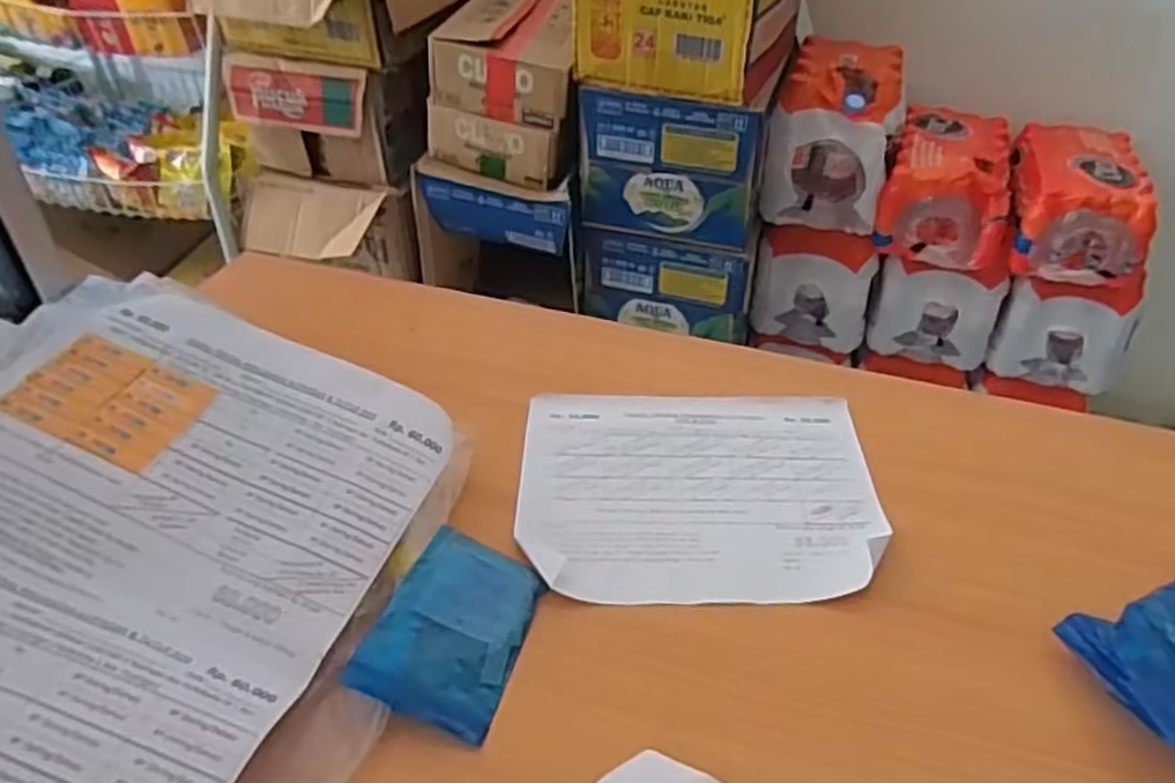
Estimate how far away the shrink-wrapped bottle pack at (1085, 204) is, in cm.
134.3
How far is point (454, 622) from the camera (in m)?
0.388
